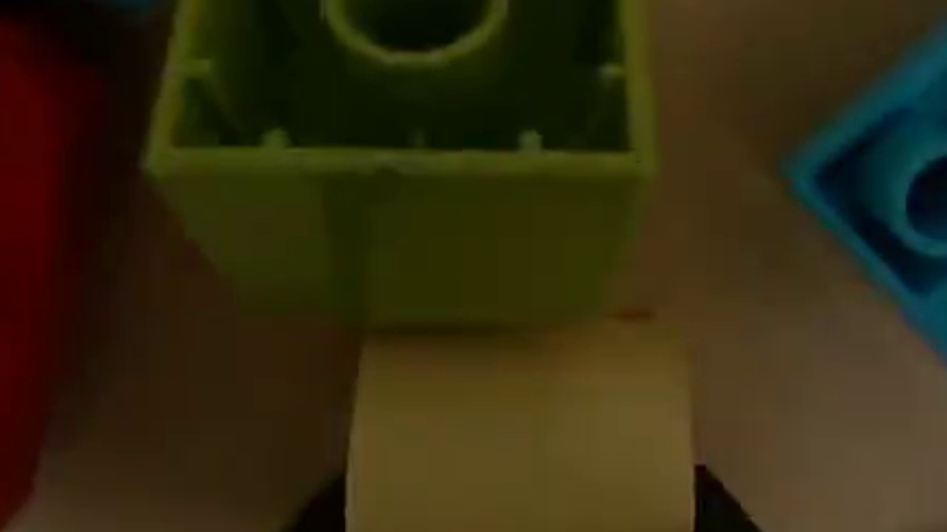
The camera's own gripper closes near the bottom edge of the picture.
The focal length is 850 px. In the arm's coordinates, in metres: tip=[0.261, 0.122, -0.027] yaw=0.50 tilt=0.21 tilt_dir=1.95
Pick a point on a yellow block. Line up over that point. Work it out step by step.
Yellow block: pixel (520, 444)
Going straight down, the gripper lands at: (520, 519)
Offset right in the picture ~ 0.000 m
Offset up in the picture ~ 0.018 m
Picture right, in the arm's axes = (cos(yaw), sin(yaw)) = (cos(0.50), sin(0.50)) = (0.878, 0.479)
Picture up, in the arm's axes = (-sin(yaw), cos(yaw)) = (-0.479, 0.878)
Move = offset right * picture right + offset up * picture up = 0.000 * (0.878, 0.479) + 0.018 * (-0.479, 0.878) = (-0.009, 0.016) m
New position = tip + move = (0.261, 0.122) + (-0.009, 0.016) = (0.252, 0.138) m
Distance to move = sqrt((-0.009)**2 + 0.016**2) = 0.018 m
Lined up before the move (within 0.02 m)? 0.018 < 0.02, so yes
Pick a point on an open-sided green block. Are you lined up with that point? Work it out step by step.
Open-sided green block: pixel (400, 207)
Going straight down, the gripper lands at: (520, 519)
Offset right in the picture ~ -0.008 m
Offset up in the picture ~ 0.043 m
Picture right, in the arm's axes = (cos(yaw), sin(yaw)) = (cos(0.50), sin(0.50)) = (0.878, 0.479)
Picture up, in the arm's axes = (-sin(yaw), cos(yaw)) = (-0.479, 0.878)
Move = offset right * picture right + offset up * picture up = -0.008 * (0.878, 0.479) + 0.043 * (-0.479, 0.878) = (-0.028, 0.034) m
New position = tip + move = (0.261, 0.122) + (-0.028, 0.034) = (0.233, 0.156) m
Distance to move = sqrt((-0.028)**2 + 0.034**2) = 0.044 m
Lined up (within 0.02 m)? 0.044 >= 0.02, so no
